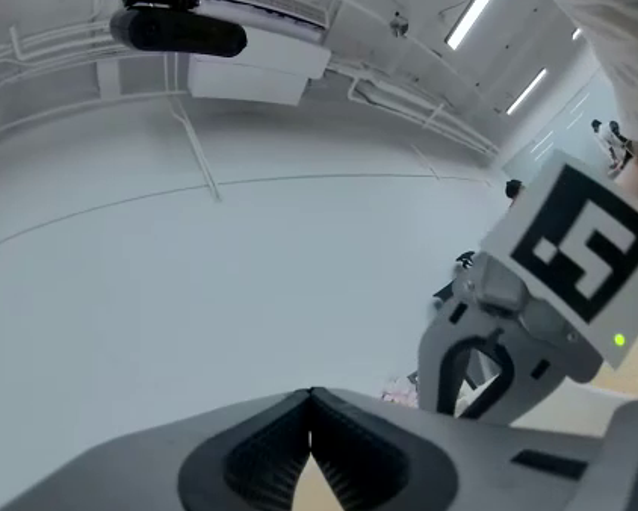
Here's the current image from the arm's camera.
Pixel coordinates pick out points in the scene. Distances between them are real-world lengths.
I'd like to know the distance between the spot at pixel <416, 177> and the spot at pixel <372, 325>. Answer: Somewhere around 1.893 m.
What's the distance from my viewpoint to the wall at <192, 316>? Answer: 0.757 m.
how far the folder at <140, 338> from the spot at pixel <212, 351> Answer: I can't spot any folder.
